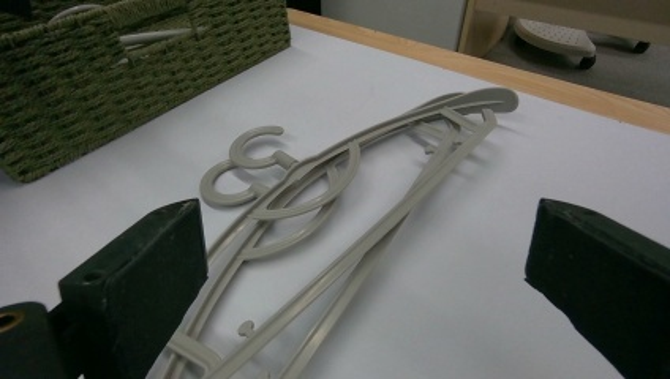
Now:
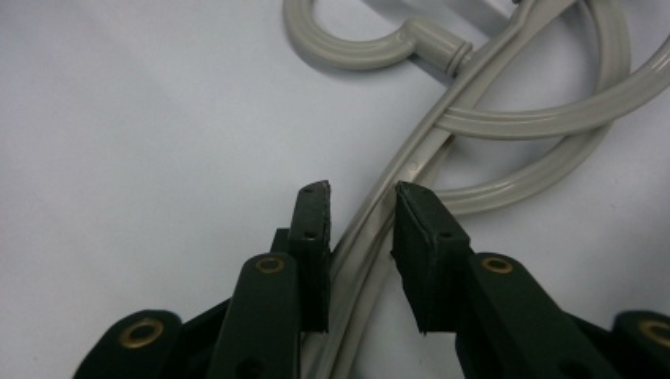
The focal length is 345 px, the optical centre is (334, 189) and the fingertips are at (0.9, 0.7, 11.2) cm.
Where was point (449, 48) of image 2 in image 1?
[265, 192]
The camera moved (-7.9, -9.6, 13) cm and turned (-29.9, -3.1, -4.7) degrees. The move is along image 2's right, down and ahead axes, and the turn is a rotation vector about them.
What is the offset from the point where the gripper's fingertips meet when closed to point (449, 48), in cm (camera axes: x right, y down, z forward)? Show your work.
Match in image 1: (265, 192)
Lens distortion: small
Without the rotation = (265, 192) rotated by (29.9, 3.1, 4.7) degrees = (284, -10)
Disparity in x = 284 − 449 = -165 px
Pixels from centre = 284 − 334 = -50 px
Depth = (focal length × move right − pixels from centre × move ahead) ÷ disparity = (345 × (-7.9) − (-50) × 13) ÷ (-165) = (-2725.5 − (-650)) ÷ (-165) = -2075.5 ÷ (-165) = 12.6 cm
Right of the camera = (x − centre x) × depth ÷ focal length = (449 − 334) × 12.6 ÷ 345 = 4.2 cm
Down from the camera = (y − centre y) × depth ÷ focal length = (48 − 189) × 12.6 ÷ 345 = -5.1 cm
Offset = (right, down, depth) − fingertips = (4.2, -5.1, 12.6) − (0.9, 0.7, 11.2) = (3.3, -5.8, 1.4) cm
Would closing now pinch that exact spot? no
